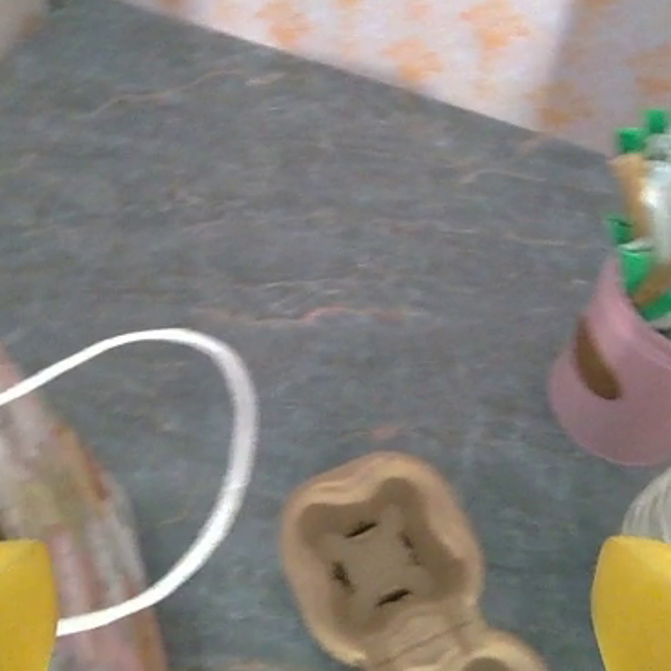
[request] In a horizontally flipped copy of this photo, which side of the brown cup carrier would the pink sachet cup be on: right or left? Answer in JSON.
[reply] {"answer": "left"}
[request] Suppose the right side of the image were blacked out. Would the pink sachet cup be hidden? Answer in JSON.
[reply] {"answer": "yes"}
